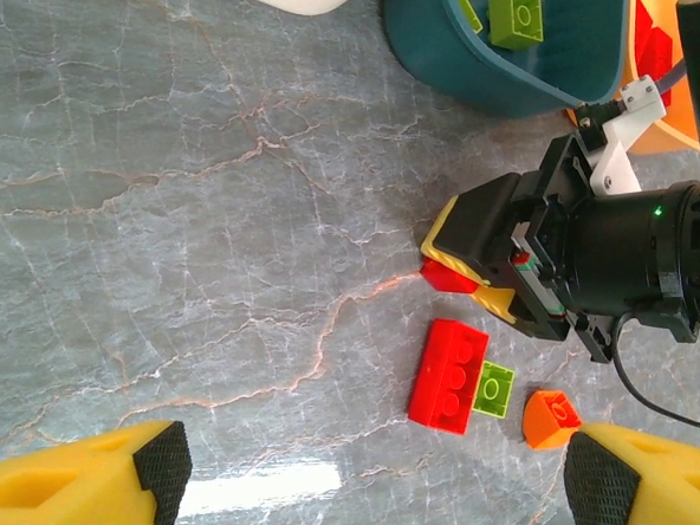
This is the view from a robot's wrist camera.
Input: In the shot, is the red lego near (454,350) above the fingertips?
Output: yes
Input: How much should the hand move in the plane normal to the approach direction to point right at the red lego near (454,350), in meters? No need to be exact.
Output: right 0.05 m, down 0.09 m
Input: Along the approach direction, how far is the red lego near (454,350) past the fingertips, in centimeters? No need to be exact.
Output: 16 cm
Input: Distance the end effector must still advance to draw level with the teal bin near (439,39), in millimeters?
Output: 206 mm
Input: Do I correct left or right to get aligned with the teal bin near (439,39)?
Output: right
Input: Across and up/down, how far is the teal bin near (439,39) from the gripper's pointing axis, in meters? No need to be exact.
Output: right 0.03 m, up 0.08 m
